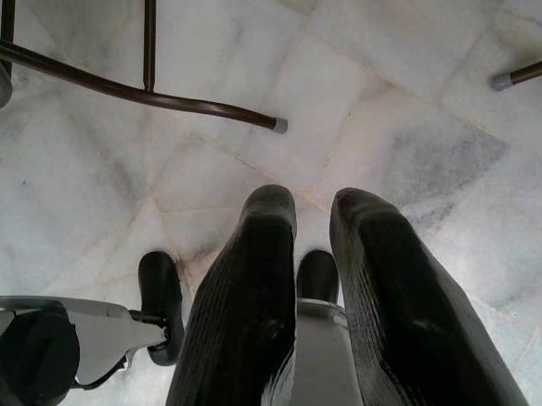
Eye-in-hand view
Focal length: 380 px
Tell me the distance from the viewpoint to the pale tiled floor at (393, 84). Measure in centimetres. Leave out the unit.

64.9

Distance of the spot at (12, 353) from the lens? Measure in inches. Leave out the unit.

11.9

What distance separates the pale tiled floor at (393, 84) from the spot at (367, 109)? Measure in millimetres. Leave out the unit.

63

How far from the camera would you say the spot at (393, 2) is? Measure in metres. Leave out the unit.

0.662

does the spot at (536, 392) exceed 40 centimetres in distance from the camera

Yes

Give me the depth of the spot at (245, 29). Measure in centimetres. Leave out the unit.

70.0

